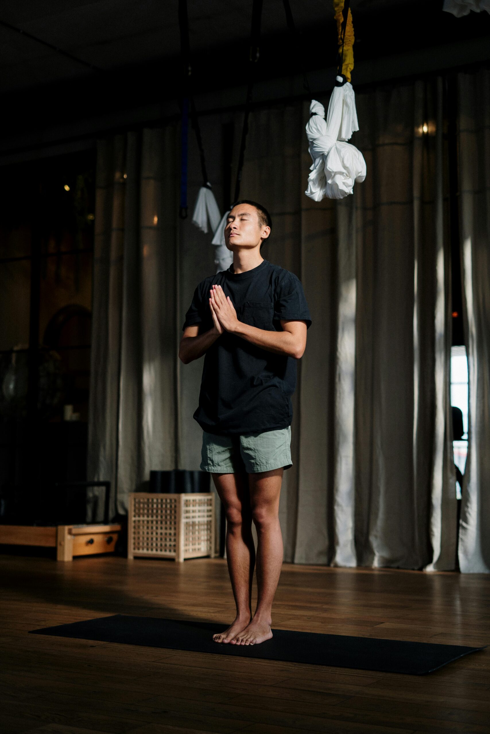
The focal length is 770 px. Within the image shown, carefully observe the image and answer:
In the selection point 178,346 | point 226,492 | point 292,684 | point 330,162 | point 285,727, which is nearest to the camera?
point 285,727

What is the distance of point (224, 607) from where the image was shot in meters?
2.82

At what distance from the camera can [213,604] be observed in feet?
9.48

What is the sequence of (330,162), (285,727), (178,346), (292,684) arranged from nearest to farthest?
(285,727), (292,684), (330,162), (178,346)

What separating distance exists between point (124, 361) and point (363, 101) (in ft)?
7.25

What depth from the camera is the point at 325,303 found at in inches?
177

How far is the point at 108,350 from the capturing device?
17.2 ft

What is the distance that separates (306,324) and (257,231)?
1.04 feet

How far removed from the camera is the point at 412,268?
4.26 meters

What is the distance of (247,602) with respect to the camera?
2.21 meters

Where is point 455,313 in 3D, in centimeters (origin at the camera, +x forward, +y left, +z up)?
(459, -125, 32)

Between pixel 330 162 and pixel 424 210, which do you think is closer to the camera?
pixel 330 162

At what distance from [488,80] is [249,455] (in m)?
3.02

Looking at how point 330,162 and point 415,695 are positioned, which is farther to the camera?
point 330,162

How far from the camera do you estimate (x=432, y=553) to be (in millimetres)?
4062

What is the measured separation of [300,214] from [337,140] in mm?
1755

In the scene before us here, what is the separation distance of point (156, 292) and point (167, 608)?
265 centimetres

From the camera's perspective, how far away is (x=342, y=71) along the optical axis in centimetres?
282

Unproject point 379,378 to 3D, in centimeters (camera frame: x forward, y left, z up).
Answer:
(426, -74, -6)

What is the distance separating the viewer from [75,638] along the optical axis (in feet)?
7.27

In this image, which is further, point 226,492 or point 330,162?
point 330,162

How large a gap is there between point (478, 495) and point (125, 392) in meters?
2.34

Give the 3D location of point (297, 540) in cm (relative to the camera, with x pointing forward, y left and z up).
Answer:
(439, -30, -98)
